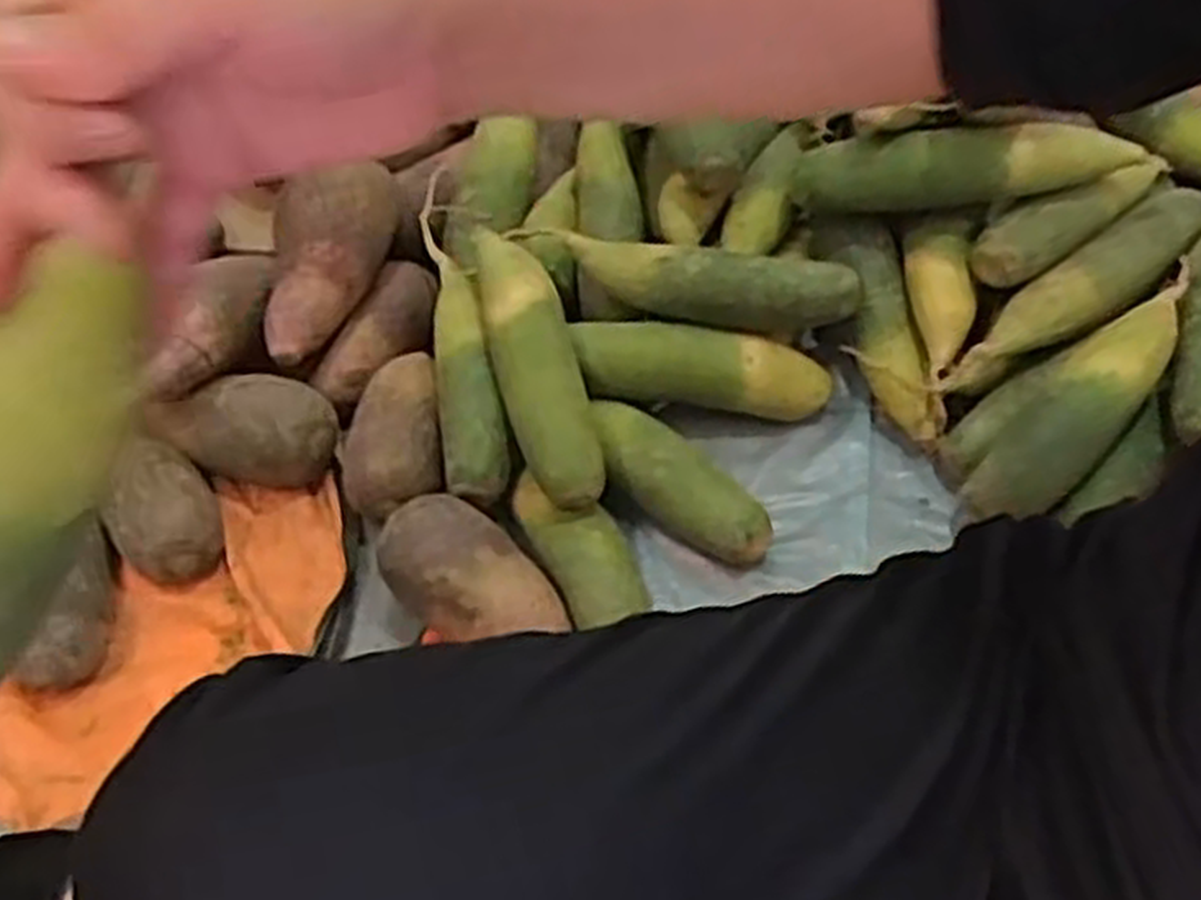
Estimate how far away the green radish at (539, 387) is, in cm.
82.0
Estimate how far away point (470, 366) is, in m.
0.834
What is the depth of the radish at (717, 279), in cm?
86.9
